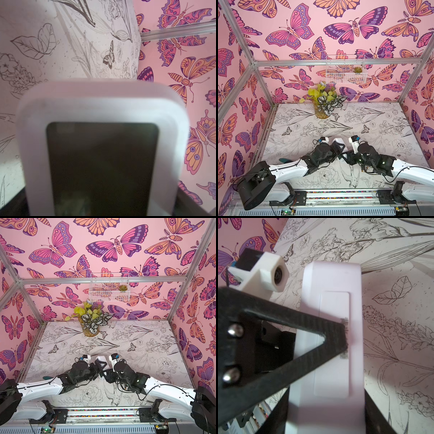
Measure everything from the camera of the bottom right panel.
Tell me how to nudge the arm so it's aiming right at the alarm at 333,377.
A. right by 0.005 m and down by 0.026 m
B. right by 0.005 m and up by 0.026 m
-> B
